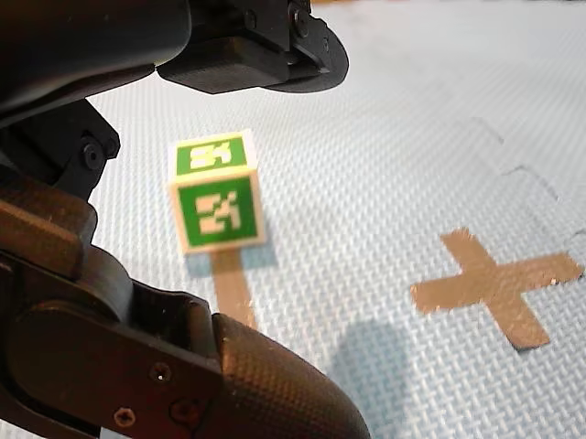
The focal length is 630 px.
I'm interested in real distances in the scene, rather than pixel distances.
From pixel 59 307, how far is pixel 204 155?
171 millimetres

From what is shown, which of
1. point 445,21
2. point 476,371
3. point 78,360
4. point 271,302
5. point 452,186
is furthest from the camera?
point 445,21

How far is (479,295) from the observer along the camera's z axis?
20.6 centimetres

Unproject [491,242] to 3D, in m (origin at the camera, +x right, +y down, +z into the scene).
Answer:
(0.095, -0.003, 0.230)

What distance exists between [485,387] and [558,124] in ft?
0.651

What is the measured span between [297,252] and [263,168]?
0.070 meters

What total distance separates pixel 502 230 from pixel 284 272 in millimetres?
92

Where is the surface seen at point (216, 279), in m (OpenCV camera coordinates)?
(-0.013, 0.011, 0.233)

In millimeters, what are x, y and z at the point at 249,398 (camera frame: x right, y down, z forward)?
(0, 21, 85)

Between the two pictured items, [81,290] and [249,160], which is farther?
[249,160]

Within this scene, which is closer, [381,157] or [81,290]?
[81,290]

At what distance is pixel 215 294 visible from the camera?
226 millimetres

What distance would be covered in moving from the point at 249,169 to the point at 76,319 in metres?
0.157

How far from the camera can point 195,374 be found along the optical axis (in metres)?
0.083

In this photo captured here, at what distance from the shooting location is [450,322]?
0.198 meters

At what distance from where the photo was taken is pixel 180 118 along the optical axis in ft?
1.170

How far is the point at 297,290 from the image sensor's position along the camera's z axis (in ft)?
0.731

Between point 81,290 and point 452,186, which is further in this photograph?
point 452,186

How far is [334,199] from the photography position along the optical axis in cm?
26.8

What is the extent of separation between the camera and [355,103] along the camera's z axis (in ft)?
1.133

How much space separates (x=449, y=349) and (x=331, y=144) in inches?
5.88

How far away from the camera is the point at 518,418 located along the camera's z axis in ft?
0.529

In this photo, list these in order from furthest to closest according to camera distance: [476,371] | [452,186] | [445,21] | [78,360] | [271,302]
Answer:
[445,21] > [452,186] > [271,302] > [476,371] > [78,360]
